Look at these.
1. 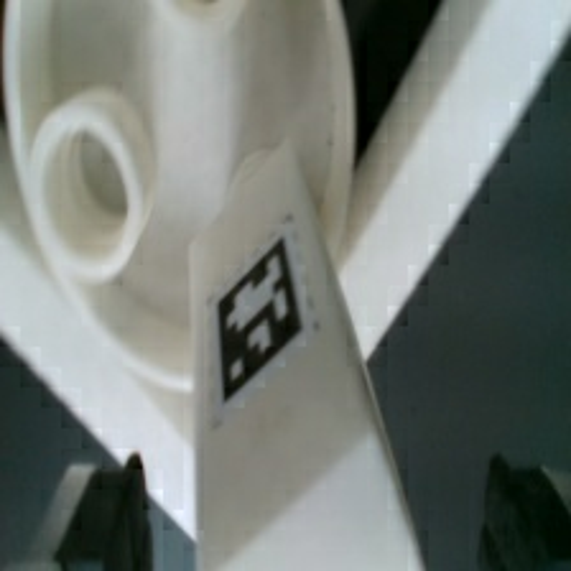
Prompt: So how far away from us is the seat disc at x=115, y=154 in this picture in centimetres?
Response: 12.3 cm

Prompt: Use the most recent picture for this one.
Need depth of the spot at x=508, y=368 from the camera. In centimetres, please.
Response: 18.1 cm

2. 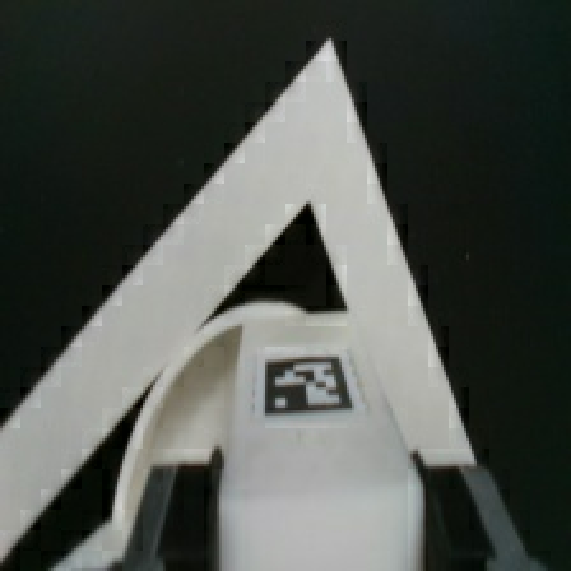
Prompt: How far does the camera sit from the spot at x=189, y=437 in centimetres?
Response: 15.8 cm

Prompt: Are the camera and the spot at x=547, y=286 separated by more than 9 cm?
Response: Yes

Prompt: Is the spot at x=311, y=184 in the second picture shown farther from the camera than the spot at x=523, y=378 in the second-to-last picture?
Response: No

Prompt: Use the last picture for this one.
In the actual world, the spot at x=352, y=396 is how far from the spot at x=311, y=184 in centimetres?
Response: 4.8 cm

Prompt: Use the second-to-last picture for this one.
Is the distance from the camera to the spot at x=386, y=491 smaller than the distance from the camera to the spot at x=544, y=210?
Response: Yes

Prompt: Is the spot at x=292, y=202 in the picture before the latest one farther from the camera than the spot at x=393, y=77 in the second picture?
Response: No

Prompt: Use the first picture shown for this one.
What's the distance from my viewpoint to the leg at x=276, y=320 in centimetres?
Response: 9.3 cm

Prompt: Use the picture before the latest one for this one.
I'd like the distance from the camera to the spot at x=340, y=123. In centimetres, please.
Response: 13.0 cm

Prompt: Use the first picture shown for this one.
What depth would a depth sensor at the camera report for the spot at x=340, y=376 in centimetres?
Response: 7.8 cm

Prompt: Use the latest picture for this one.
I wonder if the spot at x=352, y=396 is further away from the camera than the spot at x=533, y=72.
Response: No

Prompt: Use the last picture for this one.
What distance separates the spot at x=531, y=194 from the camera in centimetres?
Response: 15.8 cm

